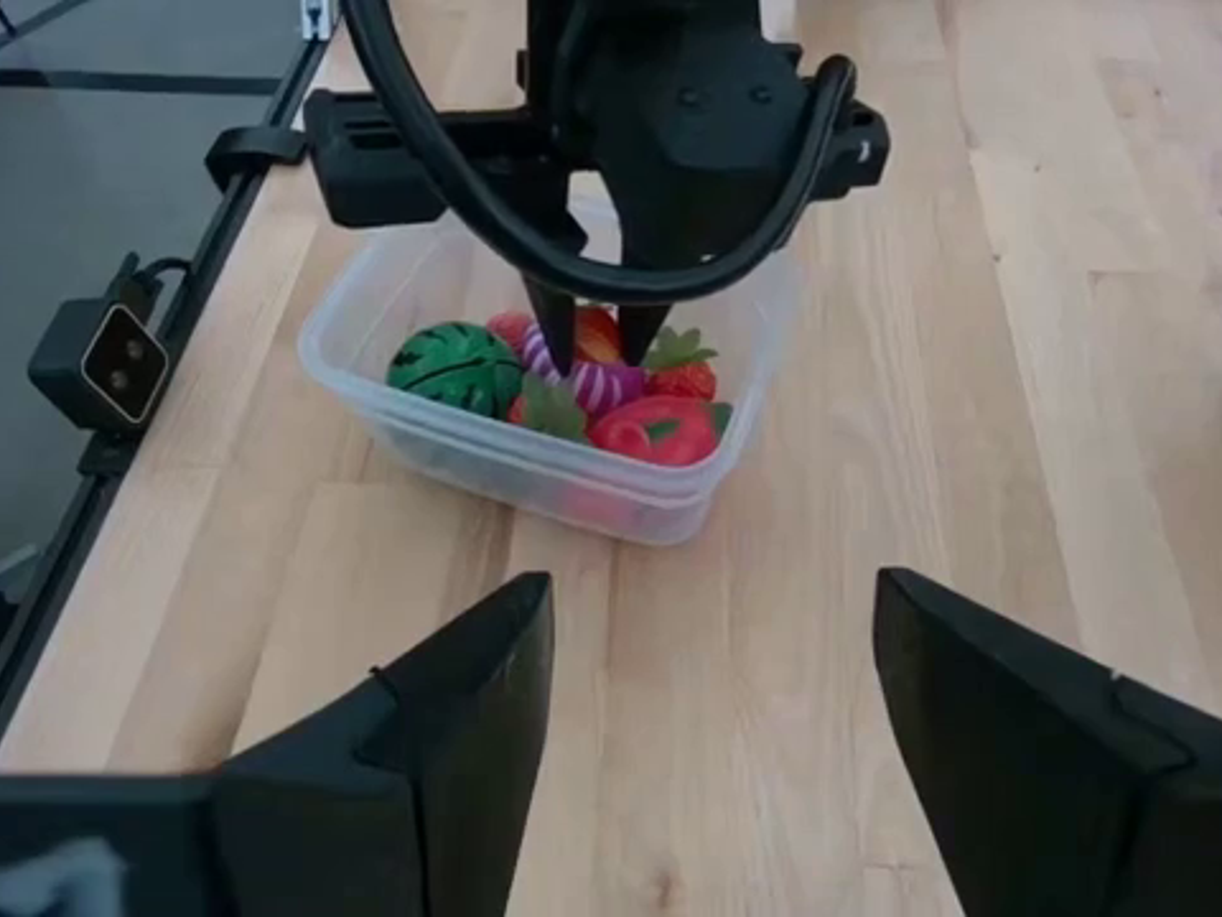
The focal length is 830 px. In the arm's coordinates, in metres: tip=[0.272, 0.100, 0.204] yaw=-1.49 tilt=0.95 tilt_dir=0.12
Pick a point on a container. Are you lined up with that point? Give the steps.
Container: pixel (428, 278)
Going straight down, the gripper lands at: (696, 851)
Error right in the image ≈ -0.108 m
Error up in the image ≈ 0.219 m
Image right, in the arm's axes = (cos(yaw), sin(yaw)) = (cos(-1.49), sin(-1.49)) = (0.081, -0.997)
Image up, in the arm's axes = (-sin(yaw), cos(yaw)) = (0.997, 0.081)
Move = error right · image right + error up · image up = -0.108 · (0.081, -0.997) + 0.219 · (0.997, 0.081) = (0.210, 0.125) m
New position = tip + move = (0.272, 0.100) + (0.210, 0.125) = (0.482, 0.225) m
Distance to move = √(0.210² + 0.125²) = 0.244 m
Lined up (within 0.02 m)? 0.244 ≥ 0.02, so no
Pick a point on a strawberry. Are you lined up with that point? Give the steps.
Strawberry: pixel (675, 360)
Going straight down, the gripper lands at: (696, 851)
Error right in the image ≈ -0.001 m
Error up in the image ≈ 0.195 m
Image right, in the arm's axes = (cos(yaw), sin(yaw)) = (cos(-1.49), sin(-1.49)) = (0.081, -0.997)
Image up, in the arm's axes = (-sin(yaw), cos(yaw)) = (0.997, 0.081)
Move = error right · image right + error up · image up = -0.001 · (0.081, -0.997) + 0.195 · (0.997, 0.081) = (0.194, 0.017) m
New position = tip + move = (0.272, 0.100) + (0.194, 0.017) = (0.466, 0.117) m
Distance to move = √(0.194² + 0.017²) = 0.195 m
Lined up (within 0.02 m)? 0.195 ≥ 0.02, so no
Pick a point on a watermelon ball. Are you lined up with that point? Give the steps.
Watermelon ball: pixel (456, 368)
Going straight down, the gripper lands at: (696, 851)
Error right in the image ≈ -0.088 m
Error up in the image ≈ 0.166 m
Image right, in the arm's axes = (cos(yaw), sin(yaw)) = (cos(-1.49), sin(-1.49)) = (0.081, -0.997)
Image up, in the arm's axes = (-sin(yaw), cos(yaw)) = (0.997, 0.081)
Move = error right · image right + error up · image up = -0.088 · (0.081, -0.997) + 0.166 · (0.997, 0.081) = (0.158, 0.101) m
New position = tip + move = (0.272, 0.100) + (0.158, 0.101) = (0.430, 0.201) m
Distance to move = √(0.158² + 0.101²) = 0.188 m
Lined up (within 0.02 m)? 0.188 ≥ 0.02, so no
